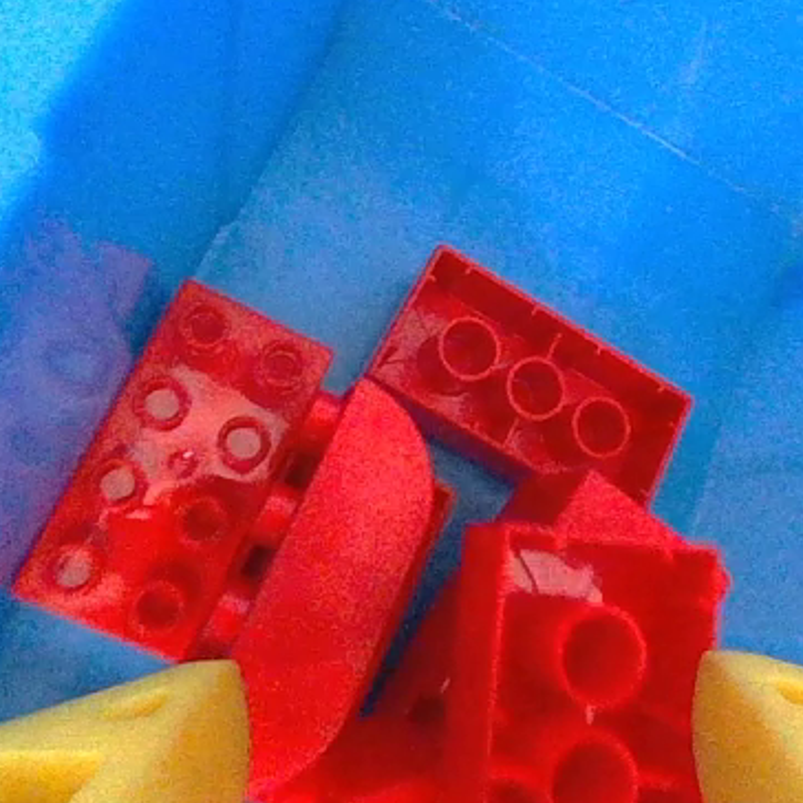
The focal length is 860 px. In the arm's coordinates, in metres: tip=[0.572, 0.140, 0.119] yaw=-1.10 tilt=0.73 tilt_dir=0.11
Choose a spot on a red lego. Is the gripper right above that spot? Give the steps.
Red lego: pixel (501, 378)
Going straight down, the gripper lands at: (397, 669)
Error right in the picture: about 0.029 m
Error up in the picture: about 0.053 m
Picture right, in the arm's axes = (cos(yaw), sin(yaw)) = (cos(-1.10), sin(-1.10)) = (0.454, -0.891)
Picture up, in the arm's axes = (-sin(yaw), cos(yaw)) = (0.891, 0.454)
Move = error right * picture right + error up * picture up = 0.029 * (0.454, -0.891) + 0.053 * (0.891, 0.454) = (0.060, -0.002) m
Target = tip + move = (0.572, 0.140) + (0.060, -0.002) = (0.632, 0.138) m
Length of the move = sqrt(0.060^2 + (-0.002)^2) = 0.060 m
Lined up (within 0.02 m)? 0.060 >= 0.02, so no
